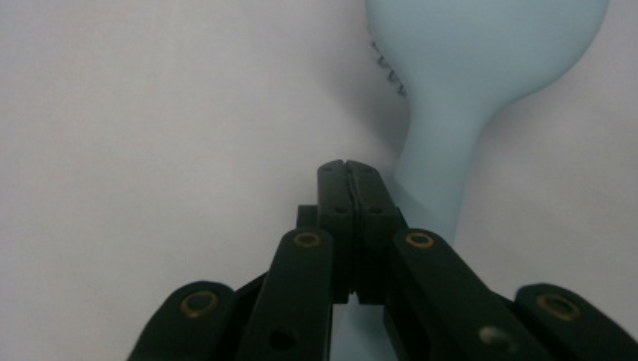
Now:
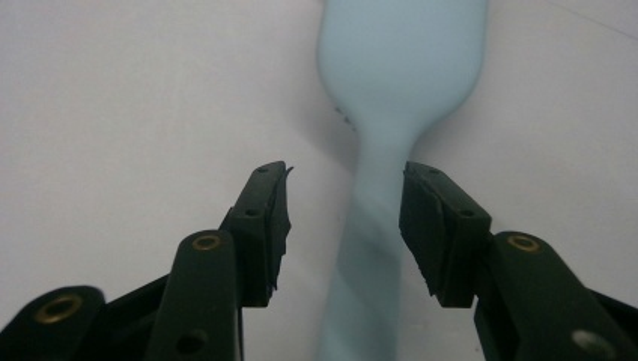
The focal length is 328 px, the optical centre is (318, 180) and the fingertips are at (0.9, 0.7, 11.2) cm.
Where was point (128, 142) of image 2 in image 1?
[112, 95]
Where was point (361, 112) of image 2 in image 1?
[422, 85]
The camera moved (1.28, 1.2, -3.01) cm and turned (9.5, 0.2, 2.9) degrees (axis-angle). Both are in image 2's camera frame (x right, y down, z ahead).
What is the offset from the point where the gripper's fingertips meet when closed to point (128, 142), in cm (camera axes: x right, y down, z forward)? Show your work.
Same point in image 1: (112, 95)
Lens distortion: small
With the camera's turn undone = (112, 95) rotated by (-9.5, -0.2, -2.9) degrees = (113, 161)
Disparity in y = 161 − 142 = 19 px
Pixels from centre = 161 − 180 = -19 px
Depth = (focal length × move down − pixels from centre × move ahead) / disparity = (328 × 1.2 − (-19) × (-3.01)) / 19 = (393.6 − 57.19) / 19 = 336.41 / 19 = 17.7 cm
Right of the camera = (x − centre x) × depth / focal length = (128 − 318) × 17.7 / 328 = -10.3 cm
Down from the camera = (y − centre y) × depth / focal length = (142 − 180) × 17.7 / 328 = -2.1 cm
Offset = (right, down, depth) − fingertips = (-10.3, -2.1, 17.7) − (0.9, 0.7, 11.2) = (-11.2, -2.8, 6.5) cm
Between the fingers? no
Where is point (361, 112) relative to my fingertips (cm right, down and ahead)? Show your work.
Same point in image 1: (422, 85)
Lens distortion: small
With the camera's turn undone = (422, 85) rotated by (-9.5, -0.2, -2.9) degrees = (414, 137)
Disparity in x = 414 − 361 = 53 px
Pixels from centre = 414 − 318 = 96 px
Depth = (focal length × move right − pixels from centre × move ahead) / disparity = (328 × 1.28 − 96 × (-3.01)) / 53 = (419.84 − (-288.96)) / 53 = 708.8 / 53 = 13.4 cm
Right of the camera = (x − centre x) × depth / focal length = (361 − 318) × 13.4 / 328 = 1.8 cm
Down from the camera = (y − centre y) × depth / focal length = (112 − 180) × 13.4 / 328 = -2.8 cm
Offset = (right, down, depth) − fingertips = (1.8, -2.8, 13.4) − (0.9, 0.7, 11.2) = (0.9, -3.5, 2.2) cm
Between the fingers? no
